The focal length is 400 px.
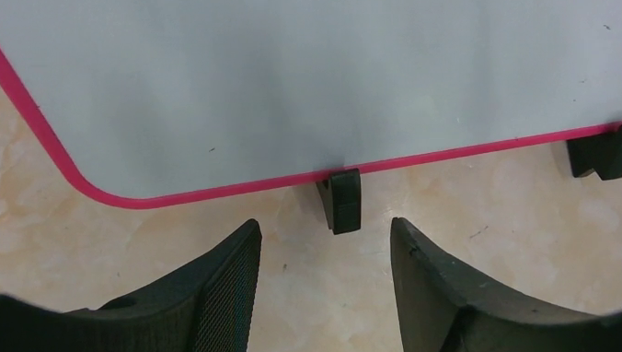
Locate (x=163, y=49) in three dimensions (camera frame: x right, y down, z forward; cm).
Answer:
(-4.6, -4.0, 12.6)

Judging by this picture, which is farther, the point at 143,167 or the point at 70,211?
the point at 70,211

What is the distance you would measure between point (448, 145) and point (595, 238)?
0.379 feet

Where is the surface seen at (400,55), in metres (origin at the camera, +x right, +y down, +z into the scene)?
(0.033, -0.044, 0.144)

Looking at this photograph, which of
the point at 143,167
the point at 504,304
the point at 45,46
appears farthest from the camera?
the point at 143,167

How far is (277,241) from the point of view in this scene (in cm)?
20.0

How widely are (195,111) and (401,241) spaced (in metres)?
0.08

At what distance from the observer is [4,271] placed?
188 millimetres

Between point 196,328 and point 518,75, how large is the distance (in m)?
0.15

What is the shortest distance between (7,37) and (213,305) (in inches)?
3.85

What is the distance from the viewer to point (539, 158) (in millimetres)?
217

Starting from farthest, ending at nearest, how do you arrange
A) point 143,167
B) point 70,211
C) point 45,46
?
point 70,211 > point 143,167 > point 45,46

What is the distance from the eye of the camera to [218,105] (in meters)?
0.14

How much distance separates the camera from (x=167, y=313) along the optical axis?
0.215ft

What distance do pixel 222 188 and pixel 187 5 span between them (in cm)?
7.6

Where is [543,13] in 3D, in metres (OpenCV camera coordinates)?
(0.086, -0.060, 0.143)

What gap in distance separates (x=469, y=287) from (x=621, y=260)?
19.1cm

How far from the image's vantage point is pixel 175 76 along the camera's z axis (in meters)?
0.13

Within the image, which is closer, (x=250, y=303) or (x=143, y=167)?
(x=250, y=303)

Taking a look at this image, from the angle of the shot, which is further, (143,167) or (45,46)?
(143,167)

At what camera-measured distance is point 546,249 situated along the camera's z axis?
0.21 metres

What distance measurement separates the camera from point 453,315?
73 mm

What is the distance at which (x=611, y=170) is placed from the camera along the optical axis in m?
0.19
